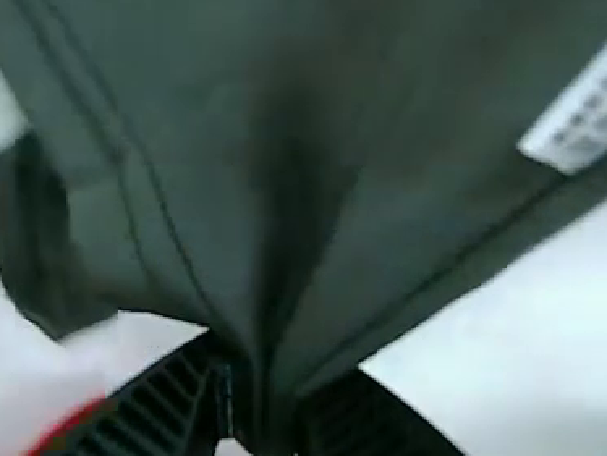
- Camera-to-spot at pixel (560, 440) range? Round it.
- Roughly 25 cm
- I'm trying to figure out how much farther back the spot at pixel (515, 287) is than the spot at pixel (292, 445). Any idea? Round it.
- Roughly 11 cm
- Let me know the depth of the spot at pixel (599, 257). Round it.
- Roughly 22 cm
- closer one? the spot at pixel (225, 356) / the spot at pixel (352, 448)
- The spot at pixel (352, 448)
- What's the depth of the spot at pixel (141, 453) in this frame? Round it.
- Roughly 10 cm
